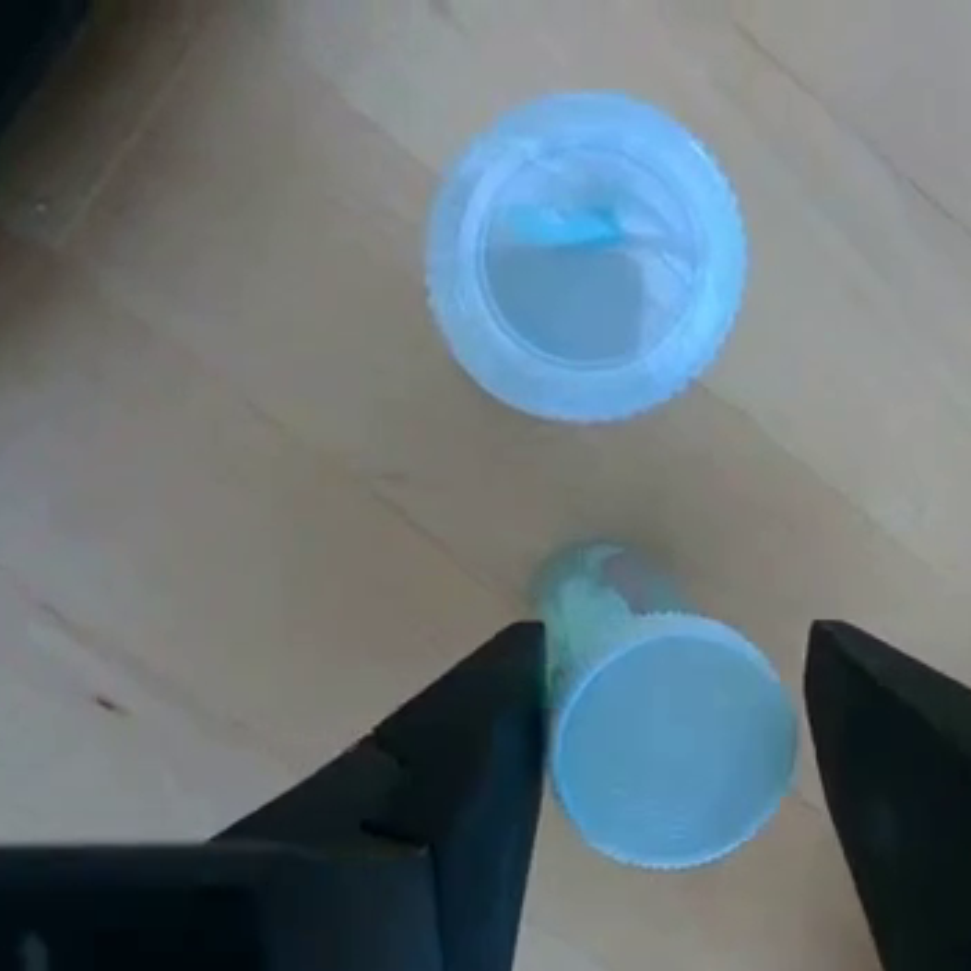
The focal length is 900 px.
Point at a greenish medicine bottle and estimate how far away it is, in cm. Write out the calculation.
Location: (659, 745)
Edges: (549, 712), (789, 699)
Size in the image = sqrt((789 - 549)^2 + (712 - 699)^2) = 240 px
Actual size: about 2.5 cm
Depth = focal length * actual size / size in the image = 900 * 2.5 / 240 = 9.4 cm
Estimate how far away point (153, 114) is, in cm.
13.8
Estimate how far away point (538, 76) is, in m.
0.142
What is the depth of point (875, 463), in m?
0.155
